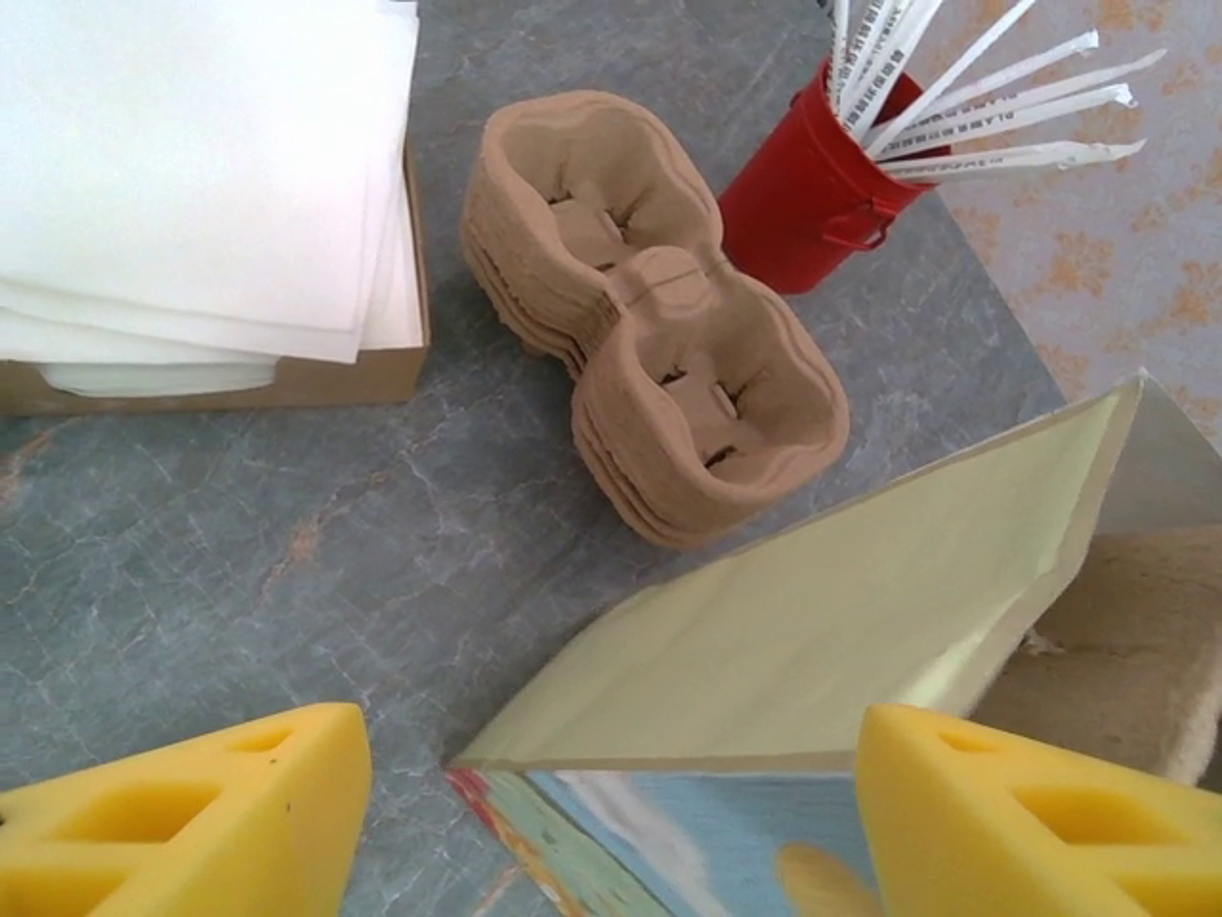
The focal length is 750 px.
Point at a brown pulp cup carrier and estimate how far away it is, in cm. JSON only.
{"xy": [711, 405], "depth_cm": 36.9}
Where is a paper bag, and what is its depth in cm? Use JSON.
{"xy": [669, 768], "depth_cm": 15.3}
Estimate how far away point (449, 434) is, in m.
0.377
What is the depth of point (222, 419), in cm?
33.6
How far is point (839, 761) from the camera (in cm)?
11.2
